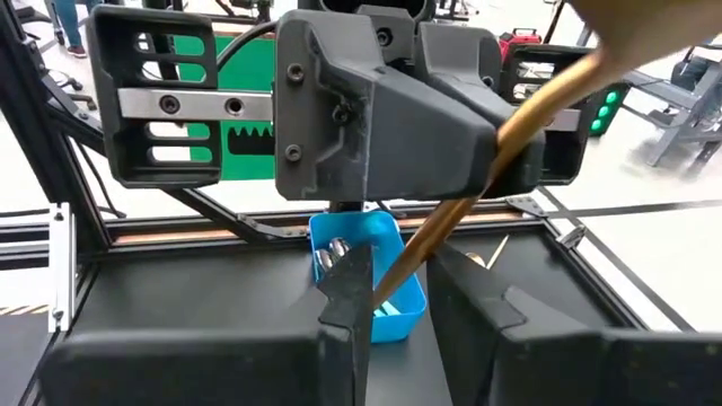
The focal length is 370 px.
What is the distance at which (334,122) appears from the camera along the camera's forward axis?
11.6 cm

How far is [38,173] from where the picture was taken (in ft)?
1.40

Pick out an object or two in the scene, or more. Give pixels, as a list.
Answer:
- blue bin (395, 243)

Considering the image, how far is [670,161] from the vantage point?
10.421 ft

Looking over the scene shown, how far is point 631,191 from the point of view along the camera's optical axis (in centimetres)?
272.2

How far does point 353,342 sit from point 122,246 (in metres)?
0.60

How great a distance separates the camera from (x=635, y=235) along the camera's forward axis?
2.28 meters

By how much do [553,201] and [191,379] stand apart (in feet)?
9.08

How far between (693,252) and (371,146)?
2.94 meters

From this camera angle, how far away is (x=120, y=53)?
11.2 centimetres

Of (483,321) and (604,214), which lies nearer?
(483,321)

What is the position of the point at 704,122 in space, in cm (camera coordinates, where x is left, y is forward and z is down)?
(-286.7, 305.0, -67.5)

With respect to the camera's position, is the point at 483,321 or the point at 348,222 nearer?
the point at 483,321

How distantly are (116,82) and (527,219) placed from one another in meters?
0.70

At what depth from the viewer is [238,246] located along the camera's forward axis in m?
0.57

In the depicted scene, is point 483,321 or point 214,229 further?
point 214,229

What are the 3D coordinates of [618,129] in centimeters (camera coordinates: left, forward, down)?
(-259.8, 368.3, -74.7)

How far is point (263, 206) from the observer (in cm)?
65.8
